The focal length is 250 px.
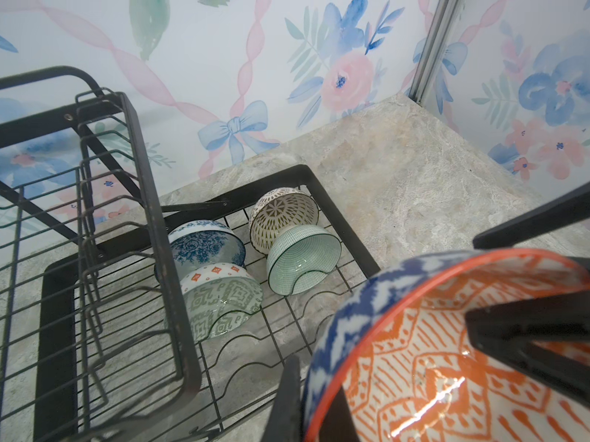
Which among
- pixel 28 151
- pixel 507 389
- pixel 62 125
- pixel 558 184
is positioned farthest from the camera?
pixel 558 184

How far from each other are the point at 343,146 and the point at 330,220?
217 mm

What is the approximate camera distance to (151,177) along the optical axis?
20.5 cm

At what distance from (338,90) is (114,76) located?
411 mm

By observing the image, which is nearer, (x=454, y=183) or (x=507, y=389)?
(x=507, y=389)

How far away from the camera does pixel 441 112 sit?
65.0 centimetres

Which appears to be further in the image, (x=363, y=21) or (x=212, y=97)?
(x=363, y=21)

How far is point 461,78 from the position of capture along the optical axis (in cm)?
57.5

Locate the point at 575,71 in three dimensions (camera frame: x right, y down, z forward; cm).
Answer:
(48.1, -24.0, 40.4)

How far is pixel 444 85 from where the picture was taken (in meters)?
0.617

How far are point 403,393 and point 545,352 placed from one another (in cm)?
6.3

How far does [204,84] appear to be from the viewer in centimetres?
42.5

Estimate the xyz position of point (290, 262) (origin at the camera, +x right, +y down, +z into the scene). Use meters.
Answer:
(-0.005, 0.058, 0.370)

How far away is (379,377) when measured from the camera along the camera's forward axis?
4.68 inches

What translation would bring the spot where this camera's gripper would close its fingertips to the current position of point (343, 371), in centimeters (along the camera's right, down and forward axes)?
(0.8, -1.7, -3.2)

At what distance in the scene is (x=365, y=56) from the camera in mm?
536

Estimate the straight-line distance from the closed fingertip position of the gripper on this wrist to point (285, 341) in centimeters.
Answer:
28.2

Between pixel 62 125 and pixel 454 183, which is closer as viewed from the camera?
pixel 62 125

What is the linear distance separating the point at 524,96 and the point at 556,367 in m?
0.620

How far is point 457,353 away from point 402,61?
0.665m

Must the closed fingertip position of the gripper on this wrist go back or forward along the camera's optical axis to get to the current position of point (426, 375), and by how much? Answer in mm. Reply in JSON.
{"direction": "forward", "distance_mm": 25}

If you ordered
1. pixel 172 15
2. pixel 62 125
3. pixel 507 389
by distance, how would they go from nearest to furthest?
pixel 507 389 → pixel 62 125 → pixel 172 15

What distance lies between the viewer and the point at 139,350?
35.9 centimetres

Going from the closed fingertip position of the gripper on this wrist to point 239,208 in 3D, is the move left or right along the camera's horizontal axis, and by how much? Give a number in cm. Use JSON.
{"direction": "left", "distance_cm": 10.0}

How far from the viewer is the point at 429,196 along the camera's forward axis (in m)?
0.476

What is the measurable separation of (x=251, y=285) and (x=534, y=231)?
284 mm

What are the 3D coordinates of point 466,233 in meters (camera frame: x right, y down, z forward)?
(0.309, 0.022, 0.430)
